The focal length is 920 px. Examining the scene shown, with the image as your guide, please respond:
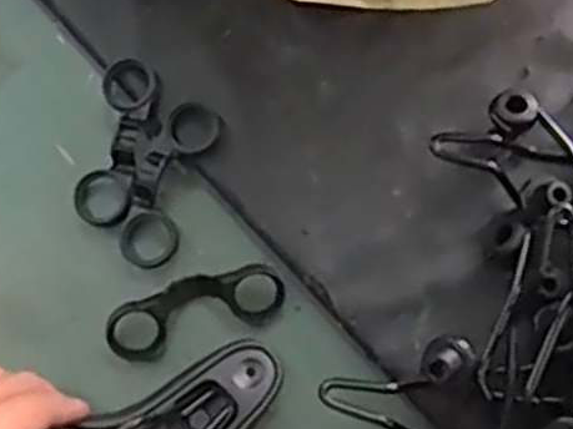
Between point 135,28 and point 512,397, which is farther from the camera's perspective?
point 135,28

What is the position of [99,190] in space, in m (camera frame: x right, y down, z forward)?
(-0.139, -0.018, 0.682)

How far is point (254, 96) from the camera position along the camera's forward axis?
70.6 cm

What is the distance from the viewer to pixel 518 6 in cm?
72.5

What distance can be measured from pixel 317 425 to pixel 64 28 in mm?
366

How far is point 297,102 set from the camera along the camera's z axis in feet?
2.318

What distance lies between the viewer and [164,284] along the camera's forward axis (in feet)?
2.184

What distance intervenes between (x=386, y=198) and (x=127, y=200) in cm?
19.1

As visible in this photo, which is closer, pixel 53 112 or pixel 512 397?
pixel 512 397

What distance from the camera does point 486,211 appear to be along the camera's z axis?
677mm

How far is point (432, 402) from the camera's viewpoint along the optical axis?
0.625 meters

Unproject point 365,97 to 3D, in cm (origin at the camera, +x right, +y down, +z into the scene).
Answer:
(6.0, -8.9, 70.6)

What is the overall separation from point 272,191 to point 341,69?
0.110 metres

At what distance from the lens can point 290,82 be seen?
708mm

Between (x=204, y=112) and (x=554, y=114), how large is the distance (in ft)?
0.873

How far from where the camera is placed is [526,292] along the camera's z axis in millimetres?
625

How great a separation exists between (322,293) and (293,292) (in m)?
0.029

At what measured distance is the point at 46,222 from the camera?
680 millimetres

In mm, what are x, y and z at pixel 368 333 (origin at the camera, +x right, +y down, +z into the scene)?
(58, 84, 653)

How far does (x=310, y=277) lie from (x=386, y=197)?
3.29 inches

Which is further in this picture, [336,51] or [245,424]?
[336,51]
